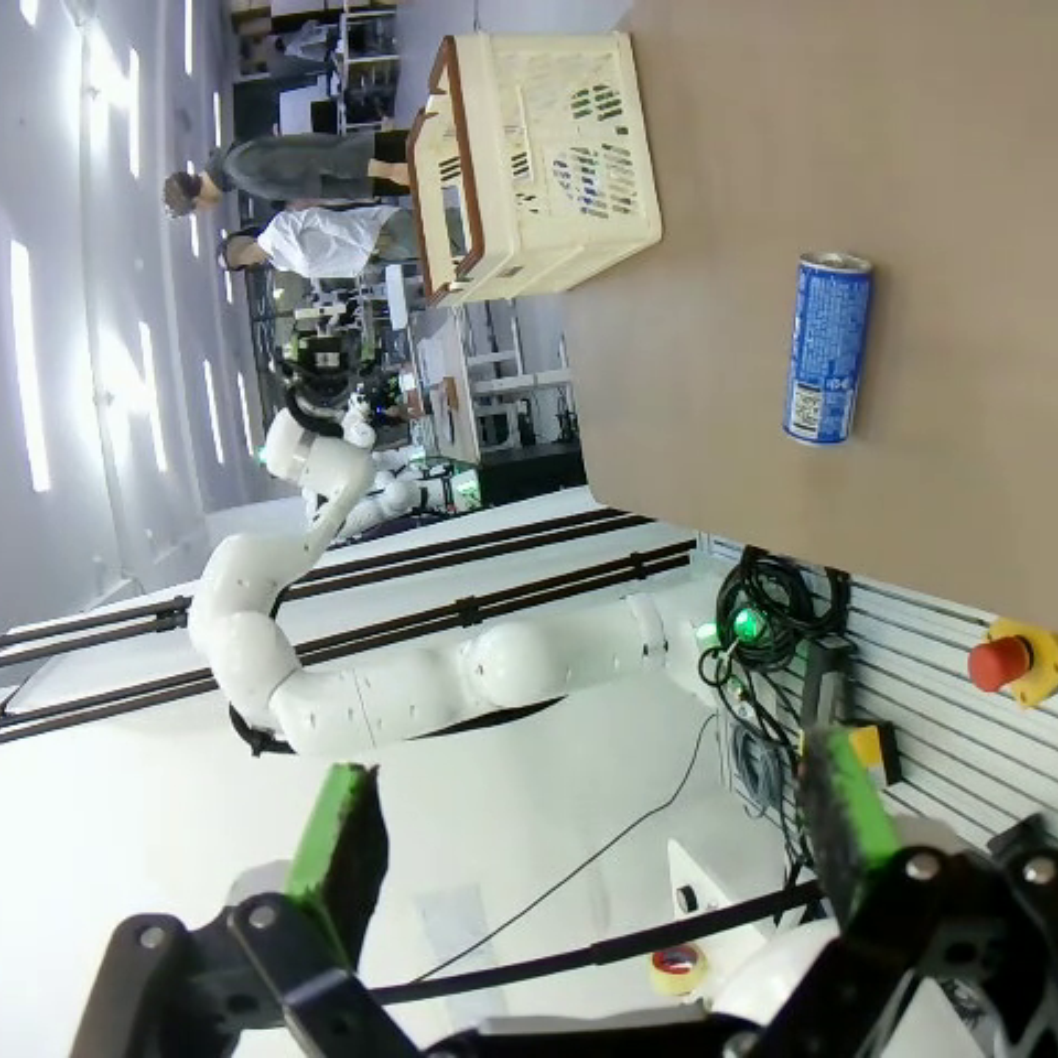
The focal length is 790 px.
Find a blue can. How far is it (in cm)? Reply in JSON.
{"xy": [834, 281], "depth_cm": 50.0}
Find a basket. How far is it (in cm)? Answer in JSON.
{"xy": [530, 131], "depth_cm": 73.0}
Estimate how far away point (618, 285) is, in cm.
95.5
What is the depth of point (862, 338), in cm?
52.8
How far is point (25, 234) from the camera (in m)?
2.88
